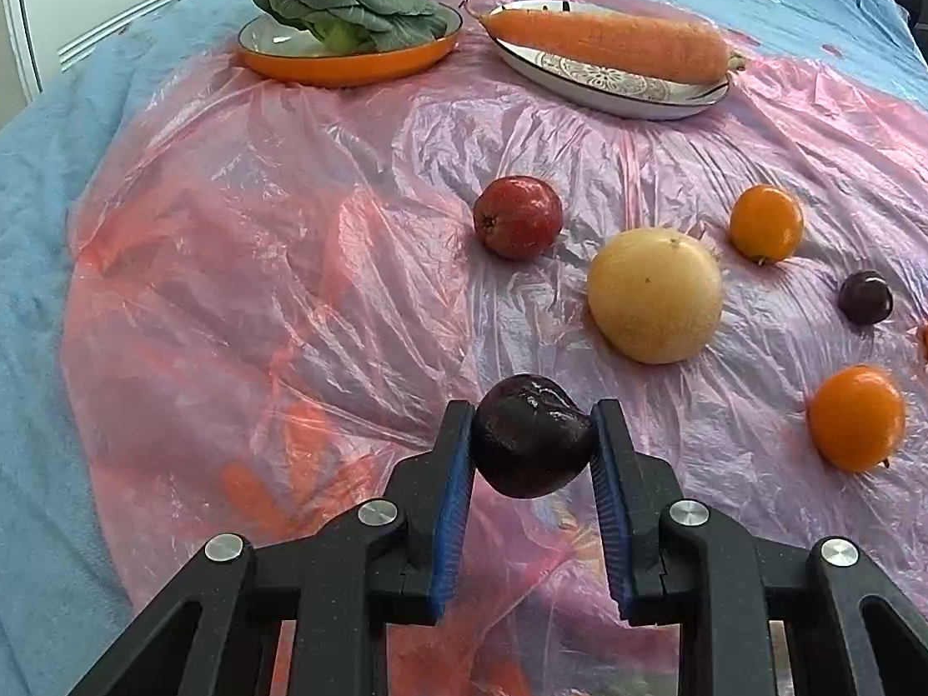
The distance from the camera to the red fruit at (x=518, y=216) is 19.4 centimeters.
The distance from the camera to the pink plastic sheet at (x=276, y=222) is 18.1 centimeters.
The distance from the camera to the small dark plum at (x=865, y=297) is 20.6 centimeters.
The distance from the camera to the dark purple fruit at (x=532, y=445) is 10.3 centimeters.
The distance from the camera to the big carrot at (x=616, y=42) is 32.2 centimeters.
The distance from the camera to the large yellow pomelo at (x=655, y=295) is 16.9 centimeters.
